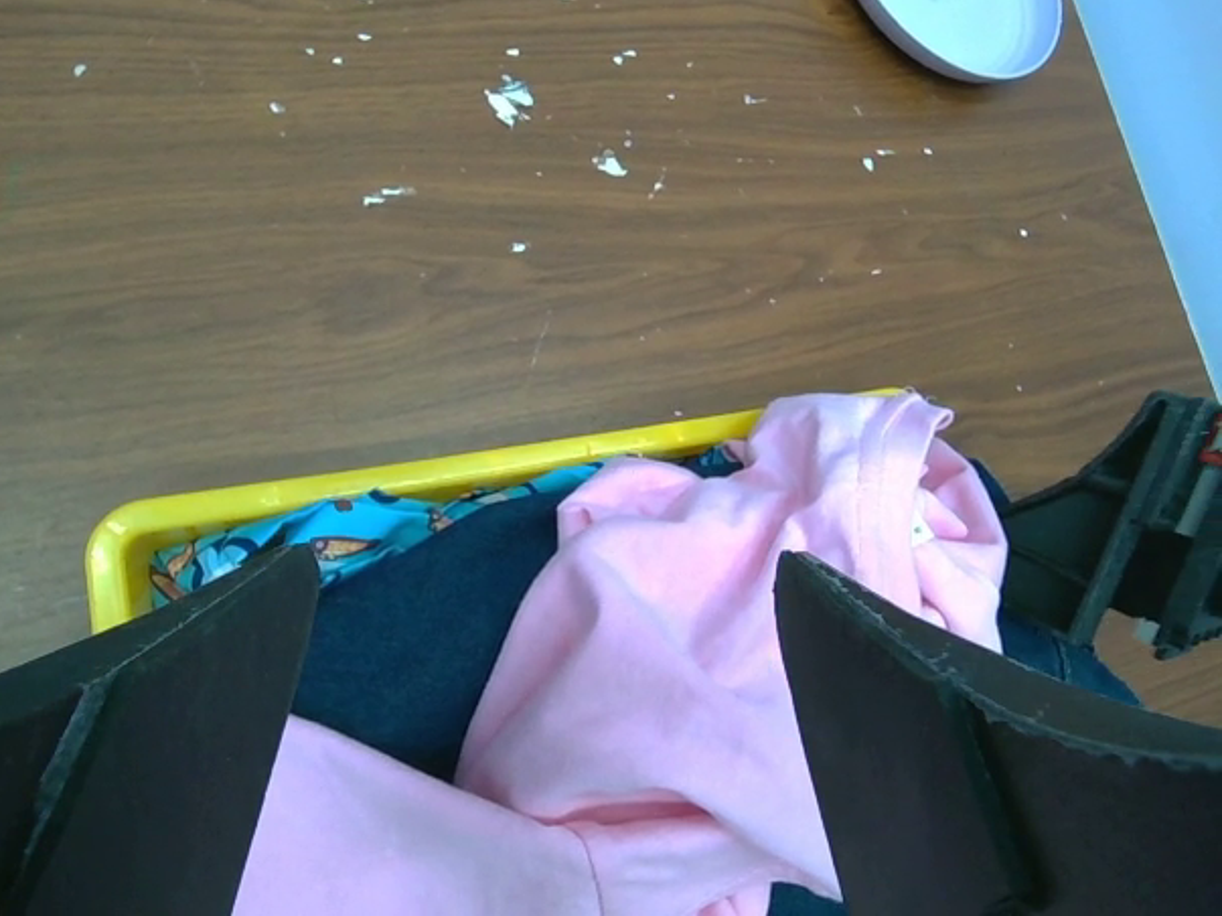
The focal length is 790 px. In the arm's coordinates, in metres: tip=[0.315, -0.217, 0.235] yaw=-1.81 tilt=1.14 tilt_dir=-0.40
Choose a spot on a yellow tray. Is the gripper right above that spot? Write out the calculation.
Yellow tray: pixel (138, 529)
Going straight down, the gripper lands at: (431, 605)
Offset right in the picture ≈ -0.098 m
Offset up in the picture ≈ 0.025 m
Picture right, in the arm's axes = (cos(yaw), sin(yaw)) = (cos(-1.81), sin(-1.81)) = (-0.237, -0.972)
Picture up, in the arm's axes = (-sin(yaw), cos(yaw)) = (0.972, -0.237)
Move = offset right · picture right + offset up · picture up = -0.098 · (-0.237, -0.972) + 0.025 · (0.972, -0.237) = (0.048, 0.089) m
Goal = tip + move = (0.315, -0.217) + (0.048, 0.089) = (0.363, -0.128) m
Distance to move = √(0.048² + 0.089²) = 0.101 m
Lined up (within 0.02 m)? 0.101 ≥ 0.02, so no
